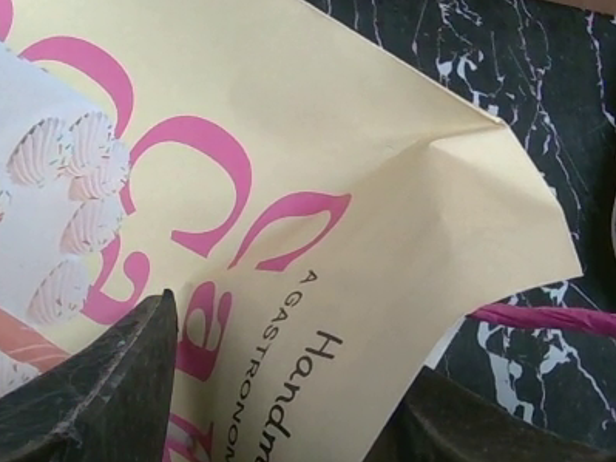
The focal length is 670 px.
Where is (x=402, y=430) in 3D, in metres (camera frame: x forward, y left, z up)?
(0.079, -0.011, -0.023)

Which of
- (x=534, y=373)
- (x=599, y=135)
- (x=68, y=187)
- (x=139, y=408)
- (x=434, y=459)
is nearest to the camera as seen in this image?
(x=434, y=459)

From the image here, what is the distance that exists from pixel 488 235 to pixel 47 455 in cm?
7.8

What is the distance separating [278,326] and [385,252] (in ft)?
0.077

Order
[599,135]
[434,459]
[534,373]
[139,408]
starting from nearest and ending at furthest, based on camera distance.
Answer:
[434,459] → [139,408] → [534,373] → [599,135]

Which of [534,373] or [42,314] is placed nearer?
[42,314]

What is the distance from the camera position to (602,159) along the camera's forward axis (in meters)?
0.378

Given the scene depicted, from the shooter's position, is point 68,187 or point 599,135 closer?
point 68,187

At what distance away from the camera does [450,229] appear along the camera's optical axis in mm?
115

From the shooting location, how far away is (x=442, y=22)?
358 mm

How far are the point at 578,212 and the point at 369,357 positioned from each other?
0.294 metres

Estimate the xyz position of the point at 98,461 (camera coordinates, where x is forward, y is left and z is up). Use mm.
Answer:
(83, 27, -29)

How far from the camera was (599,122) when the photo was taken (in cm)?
38.2

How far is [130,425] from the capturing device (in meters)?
0.102

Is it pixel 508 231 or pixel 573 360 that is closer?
pixel 508 231

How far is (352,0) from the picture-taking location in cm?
34.1

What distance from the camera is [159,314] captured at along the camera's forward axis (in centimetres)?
13.2

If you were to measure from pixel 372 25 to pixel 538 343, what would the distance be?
0.180 m

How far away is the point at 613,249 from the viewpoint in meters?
0.354

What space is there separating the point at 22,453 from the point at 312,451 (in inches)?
2.03

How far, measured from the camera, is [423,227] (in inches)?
4.62

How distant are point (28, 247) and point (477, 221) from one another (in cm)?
9.2

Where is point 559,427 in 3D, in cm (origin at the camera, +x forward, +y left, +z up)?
(33.6, -12.3, -9.7)
